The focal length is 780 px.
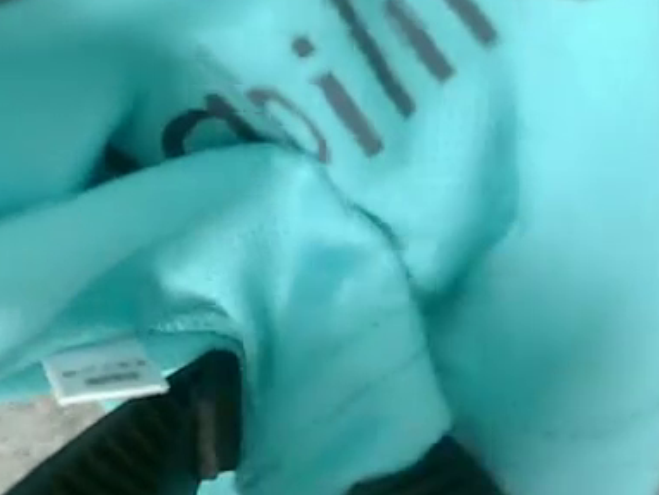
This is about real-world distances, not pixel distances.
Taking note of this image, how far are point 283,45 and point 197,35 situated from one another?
1.1 centimetres

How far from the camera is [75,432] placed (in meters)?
0.13

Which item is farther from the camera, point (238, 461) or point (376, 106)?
point (238, 461)

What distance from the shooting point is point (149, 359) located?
0.364 feet

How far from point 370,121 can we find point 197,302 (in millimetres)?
35

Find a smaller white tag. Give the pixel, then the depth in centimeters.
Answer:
(106,375), 10.7 centimeters

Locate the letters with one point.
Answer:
(411, 26)

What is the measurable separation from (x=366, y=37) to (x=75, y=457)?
6.3cm

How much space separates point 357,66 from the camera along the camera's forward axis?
92 mm

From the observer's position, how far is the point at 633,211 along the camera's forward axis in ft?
0.32

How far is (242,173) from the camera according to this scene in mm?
101

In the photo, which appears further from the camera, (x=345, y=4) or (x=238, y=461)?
(x=238, y=461)

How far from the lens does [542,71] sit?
0.297ft

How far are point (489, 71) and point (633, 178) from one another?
0.87 inches

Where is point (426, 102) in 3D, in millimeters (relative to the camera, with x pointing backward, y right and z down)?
(-94, 12, -17)

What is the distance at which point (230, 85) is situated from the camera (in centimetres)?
9.6

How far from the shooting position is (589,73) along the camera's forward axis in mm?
90

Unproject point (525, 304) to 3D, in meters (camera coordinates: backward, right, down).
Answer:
(-0.106, 0.026, 0.008)
